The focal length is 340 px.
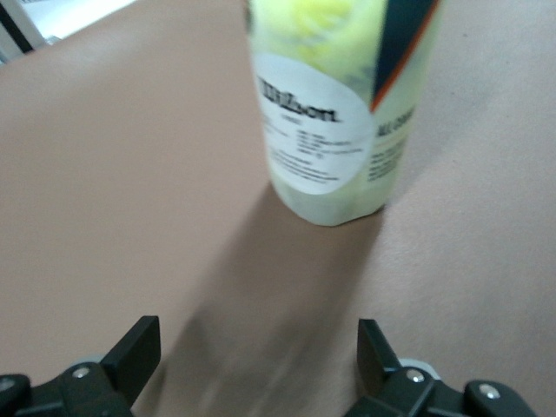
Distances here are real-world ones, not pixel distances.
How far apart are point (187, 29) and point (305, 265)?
0.290m

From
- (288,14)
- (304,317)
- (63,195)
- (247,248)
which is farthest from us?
(63,195)

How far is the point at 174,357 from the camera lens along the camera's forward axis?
0.159 meters

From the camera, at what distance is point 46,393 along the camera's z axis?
3.99 inches

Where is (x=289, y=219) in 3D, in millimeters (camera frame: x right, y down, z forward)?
(5, 4, 199)

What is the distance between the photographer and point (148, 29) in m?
0.349

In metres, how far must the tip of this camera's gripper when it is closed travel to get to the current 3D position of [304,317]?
0.024

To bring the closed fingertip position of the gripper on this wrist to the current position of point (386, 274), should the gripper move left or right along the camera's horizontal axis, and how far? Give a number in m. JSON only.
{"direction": "right", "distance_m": 0.065}

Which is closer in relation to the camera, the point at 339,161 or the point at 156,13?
the point at 339,161

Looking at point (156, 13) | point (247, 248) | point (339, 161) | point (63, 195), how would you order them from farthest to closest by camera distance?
point (156, 13)
point (63, 195)
point (247, 248)
point (339, 161)

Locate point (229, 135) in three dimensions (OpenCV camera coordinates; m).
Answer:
(-0.037, -0.056, 0.245)

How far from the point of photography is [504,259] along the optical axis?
17.3 centimetres

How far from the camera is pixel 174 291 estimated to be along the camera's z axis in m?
0.178

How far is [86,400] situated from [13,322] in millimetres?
126

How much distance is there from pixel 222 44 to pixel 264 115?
0.210 metres

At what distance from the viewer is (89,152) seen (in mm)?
246

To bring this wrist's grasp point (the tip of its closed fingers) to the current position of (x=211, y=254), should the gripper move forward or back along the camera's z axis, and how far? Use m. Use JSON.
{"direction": "forward", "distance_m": 0.025}

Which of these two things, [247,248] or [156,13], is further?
[156,13]

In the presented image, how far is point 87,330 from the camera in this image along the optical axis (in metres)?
0.169

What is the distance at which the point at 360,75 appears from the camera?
4.37 inches

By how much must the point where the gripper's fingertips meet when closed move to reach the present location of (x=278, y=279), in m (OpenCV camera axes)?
(0.009, -0.027, 0.013)

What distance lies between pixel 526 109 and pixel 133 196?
27.9cm

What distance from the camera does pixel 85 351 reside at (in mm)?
163

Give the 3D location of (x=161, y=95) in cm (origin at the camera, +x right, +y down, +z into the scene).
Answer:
(-10.0, -9.8, 28.1)

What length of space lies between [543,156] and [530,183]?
2.7cm

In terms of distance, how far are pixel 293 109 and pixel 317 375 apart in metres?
0.115

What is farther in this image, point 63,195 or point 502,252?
point 63,195
